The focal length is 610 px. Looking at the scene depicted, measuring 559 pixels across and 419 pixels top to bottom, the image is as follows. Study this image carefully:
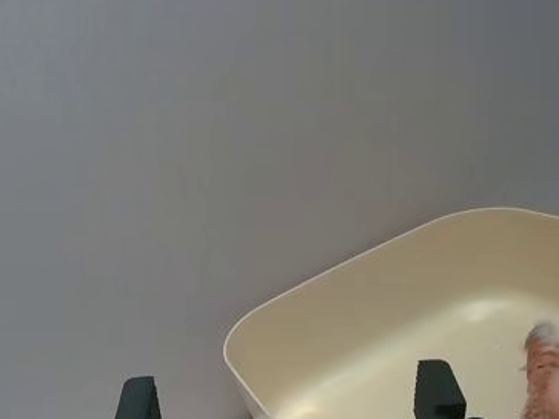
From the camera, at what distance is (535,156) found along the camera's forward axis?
0.503m

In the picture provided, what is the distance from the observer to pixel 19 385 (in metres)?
0.341

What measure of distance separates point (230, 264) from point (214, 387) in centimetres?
8.8

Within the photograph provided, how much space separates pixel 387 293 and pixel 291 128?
0.451ft

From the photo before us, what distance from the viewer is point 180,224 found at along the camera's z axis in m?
0.370

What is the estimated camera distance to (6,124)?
314 mm

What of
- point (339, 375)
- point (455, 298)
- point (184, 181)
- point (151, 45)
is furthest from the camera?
point (455, 298)

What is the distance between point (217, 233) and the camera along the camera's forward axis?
384 mm

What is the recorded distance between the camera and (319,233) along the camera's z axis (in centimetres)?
42.1

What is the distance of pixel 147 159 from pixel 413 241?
200mm

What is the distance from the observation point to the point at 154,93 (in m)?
0.348

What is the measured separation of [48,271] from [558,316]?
0.336 meters

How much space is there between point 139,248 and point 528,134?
32.3 cm

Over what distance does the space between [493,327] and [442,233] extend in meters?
0.077

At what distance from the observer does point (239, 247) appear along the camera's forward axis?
1.290 ft

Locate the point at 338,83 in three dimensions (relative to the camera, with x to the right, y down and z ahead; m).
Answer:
(0.038, -0.080, 0.404)

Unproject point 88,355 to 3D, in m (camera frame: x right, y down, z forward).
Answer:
(-0.116, 0.088, 0.358)

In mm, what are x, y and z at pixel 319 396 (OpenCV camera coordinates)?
(27, 127, 405)

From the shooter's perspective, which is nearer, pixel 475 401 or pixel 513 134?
pixel 475 401

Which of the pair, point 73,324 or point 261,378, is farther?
point 261,378

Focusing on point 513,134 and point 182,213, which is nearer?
point 182,213

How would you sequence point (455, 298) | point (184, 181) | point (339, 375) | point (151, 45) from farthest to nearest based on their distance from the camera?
1. point (455, 298)
2. point (339, 375)
3. point (184, 181)
4. point (151, 45)

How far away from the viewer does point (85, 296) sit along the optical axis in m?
0.350
